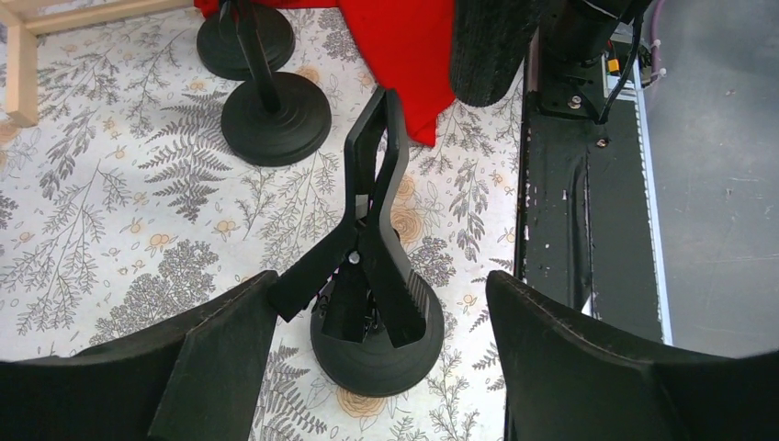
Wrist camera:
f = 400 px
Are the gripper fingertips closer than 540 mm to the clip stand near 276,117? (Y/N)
Y
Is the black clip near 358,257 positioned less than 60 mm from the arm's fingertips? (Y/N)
Y
